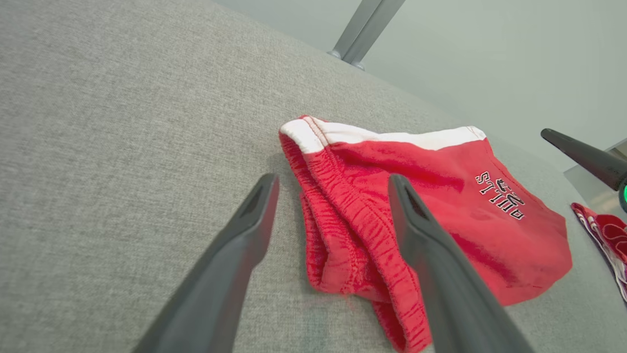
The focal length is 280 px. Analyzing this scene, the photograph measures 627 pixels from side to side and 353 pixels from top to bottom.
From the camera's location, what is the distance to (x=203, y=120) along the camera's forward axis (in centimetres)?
17.1

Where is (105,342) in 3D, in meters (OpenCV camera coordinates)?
(-0.076, 0.061, 0.101)

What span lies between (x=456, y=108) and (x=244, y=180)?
30.05 inches

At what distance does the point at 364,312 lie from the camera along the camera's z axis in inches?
6.00

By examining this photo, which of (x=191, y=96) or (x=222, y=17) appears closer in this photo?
(x=191, y=96)

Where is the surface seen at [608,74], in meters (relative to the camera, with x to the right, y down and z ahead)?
(0.785, -0.269, 0.661)

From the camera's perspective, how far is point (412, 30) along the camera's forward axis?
1.893 ft

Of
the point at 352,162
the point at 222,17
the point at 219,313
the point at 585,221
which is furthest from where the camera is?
the point at 585,221

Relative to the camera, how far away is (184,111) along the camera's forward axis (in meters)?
0.168

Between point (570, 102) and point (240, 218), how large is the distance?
3.376 feet

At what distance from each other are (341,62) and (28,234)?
30.2cm

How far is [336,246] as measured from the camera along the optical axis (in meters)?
0.133

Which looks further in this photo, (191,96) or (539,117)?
(539,117)

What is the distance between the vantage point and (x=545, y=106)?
29.36 inches

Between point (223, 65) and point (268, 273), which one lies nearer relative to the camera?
point (268, 273)

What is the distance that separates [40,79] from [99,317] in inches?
4.95

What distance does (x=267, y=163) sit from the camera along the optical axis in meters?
0.175

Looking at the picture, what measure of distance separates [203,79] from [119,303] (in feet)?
0.469

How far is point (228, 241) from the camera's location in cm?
7.5

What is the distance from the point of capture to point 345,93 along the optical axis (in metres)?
0.271

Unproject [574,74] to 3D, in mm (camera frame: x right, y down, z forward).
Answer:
(682, -265, 663)

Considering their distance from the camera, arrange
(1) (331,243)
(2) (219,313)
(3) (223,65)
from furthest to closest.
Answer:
1. (3) (223,65)
2. (1) (331,243)
3. (2) (219,313)

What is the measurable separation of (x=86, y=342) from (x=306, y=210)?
0.345 ft
